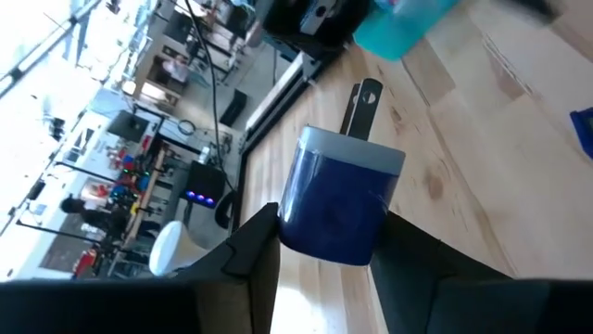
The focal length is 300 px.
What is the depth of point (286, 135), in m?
0.693
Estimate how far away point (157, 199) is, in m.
3.658
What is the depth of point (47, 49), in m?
3.629
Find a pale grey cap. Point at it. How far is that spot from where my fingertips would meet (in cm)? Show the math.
Where the fingertips would meet: pixel (325, 222), depth ≈ 11.0 cm
Pale grey cap: pixel (352, 149), depth ≈ 7.8 cm
Forward = object depth − fingertip depth = 7.8 − 11.0 = -3.2 cm
Right of the fingertips ≈ 0.4 cm
Down from the fingertips ≈ -2.4 cm
Distance = √(forward² + right² + down²) = √((-3.2)² + 0.4² + (-2.4)²) = 4.0 cm
